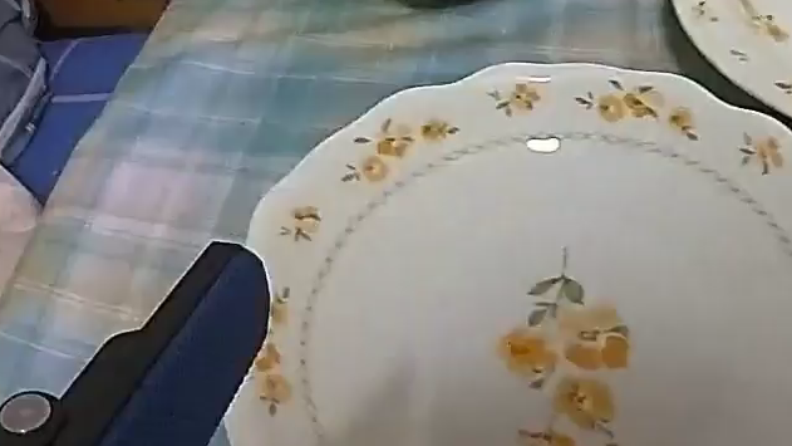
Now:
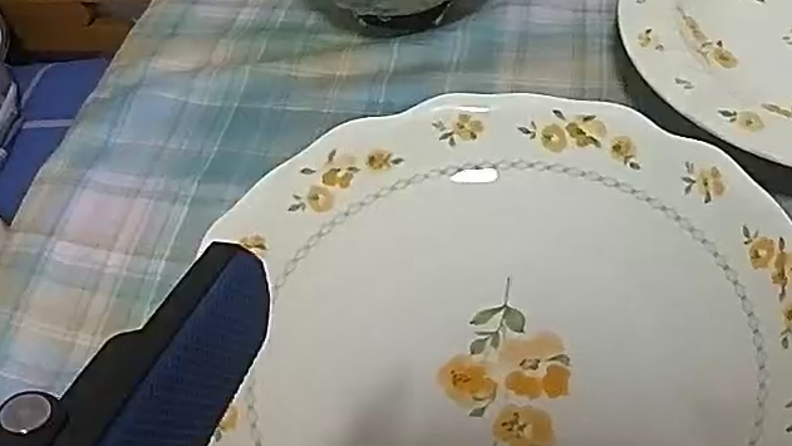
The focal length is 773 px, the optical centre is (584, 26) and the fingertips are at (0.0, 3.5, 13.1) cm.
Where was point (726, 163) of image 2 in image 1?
[783, 135]
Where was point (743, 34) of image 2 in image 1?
out of view
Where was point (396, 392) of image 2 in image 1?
[454, 365]
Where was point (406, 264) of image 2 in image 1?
[462, 235]
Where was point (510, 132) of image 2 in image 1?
[566, 102]
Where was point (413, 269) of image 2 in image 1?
[469, 240]
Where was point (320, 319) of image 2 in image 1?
[375, 291]
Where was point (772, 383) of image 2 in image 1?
out of view
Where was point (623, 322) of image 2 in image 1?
[681, 293]
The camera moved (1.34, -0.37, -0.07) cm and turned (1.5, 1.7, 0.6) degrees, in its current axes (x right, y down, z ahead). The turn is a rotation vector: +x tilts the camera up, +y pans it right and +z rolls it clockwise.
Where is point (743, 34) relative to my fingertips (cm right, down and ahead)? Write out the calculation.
Match in image 1: out of view, so can't triangulate
Depth ≈ 38.2 cm
Right of the camera = (x − centre x) × depth / focal length = (743 − 584) × 38.2 / 773 = 7.9 cm
Down from the camera = (y − centre y) × depth / focal length = (34 − 26) × 38.2 / 773 = 0.4 cm
Offset = (right, down, depth) − fingertips = (7.9, 0.4, 38.2) − (0.0, 3.5, 13.1) = (7.9, -3.1, 25.1) cm
Would closing now pinch that exact spot? no
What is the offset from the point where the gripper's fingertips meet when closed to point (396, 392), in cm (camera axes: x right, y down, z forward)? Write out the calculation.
Match in image 1: (454, 365)
Lens distortion: too large to triangulate
Depth ≈ 22.5 cm
Right of the camera ≈ -6.1 cm
Down from the camera ≈ 11.8 cm
Offset = (right, down, depth) − fingertips = (-6.1, 11.8, 22.5) − (0.0, 3.5, 13.1) = (-6.1, 8.3, 9.4) cm
Would closing now pinch that exact spot? no
